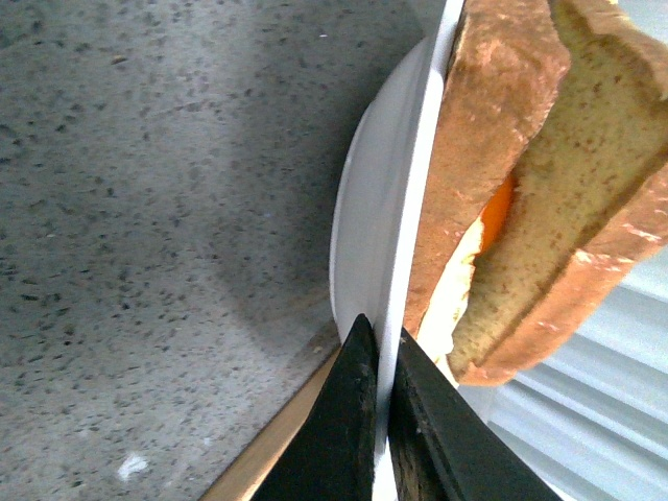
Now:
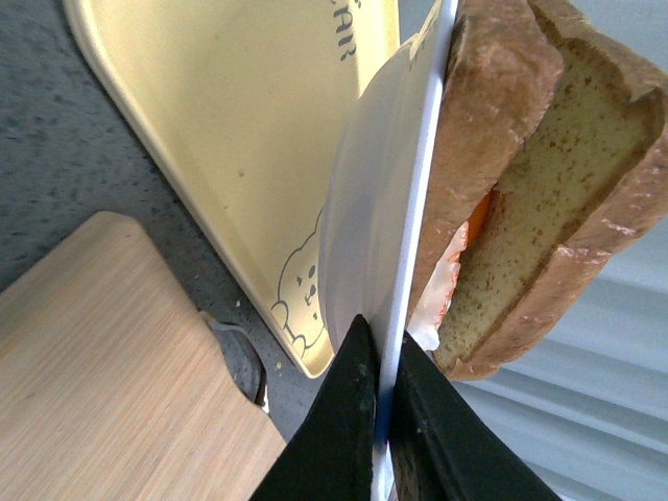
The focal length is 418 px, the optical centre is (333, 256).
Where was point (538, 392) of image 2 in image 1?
[637, 428]
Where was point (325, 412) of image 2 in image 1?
on the gripper
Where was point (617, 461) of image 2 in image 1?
out of view
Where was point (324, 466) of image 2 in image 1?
on the gripper
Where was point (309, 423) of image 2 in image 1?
on the gripper
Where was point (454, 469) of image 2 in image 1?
on the gripper
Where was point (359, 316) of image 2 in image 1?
on the gripper
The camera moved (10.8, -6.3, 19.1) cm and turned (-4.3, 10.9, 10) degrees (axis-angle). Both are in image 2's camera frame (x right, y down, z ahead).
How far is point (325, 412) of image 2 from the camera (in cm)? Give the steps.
Match in image 1: it moves with the camera, so can't triangulate
Estimated depth ~ 6.8 cm
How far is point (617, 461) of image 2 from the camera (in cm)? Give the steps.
Match in image 1: out of view, so can't triangulate
Estimated depth ~ 75.8 cm
